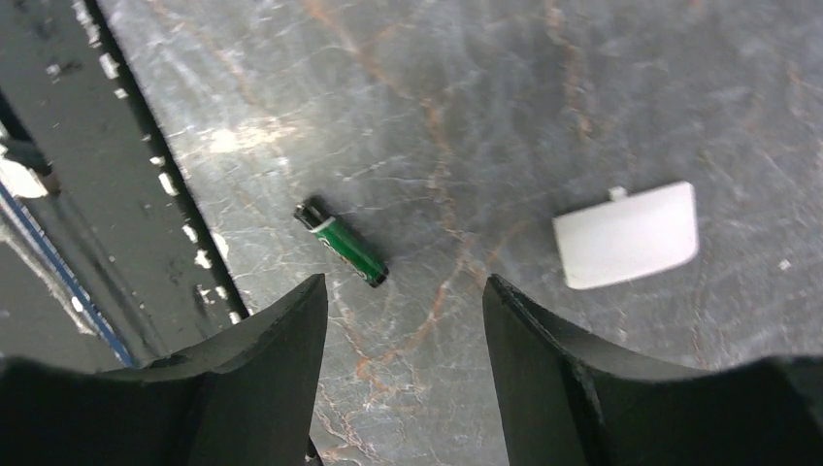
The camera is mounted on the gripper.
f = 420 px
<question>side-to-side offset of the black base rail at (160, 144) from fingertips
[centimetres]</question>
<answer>8.6 cm left</answer>
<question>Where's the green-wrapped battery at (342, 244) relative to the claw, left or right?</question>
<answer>left</answer>
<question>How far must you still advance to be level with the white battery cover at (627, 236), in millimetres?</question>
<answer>17 mm</answer>
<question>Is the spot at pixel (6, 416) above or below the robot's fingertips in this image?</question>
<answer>below</answer>
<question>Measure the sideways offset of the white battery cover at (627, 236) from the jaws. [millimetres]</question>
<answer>83 mm right</answer>
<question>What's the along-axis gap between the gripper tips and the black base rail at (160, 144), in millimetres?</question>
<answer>35 mm</answer>
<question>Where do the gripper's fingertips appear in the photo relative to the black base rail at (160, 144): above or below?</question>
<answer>below</answer>
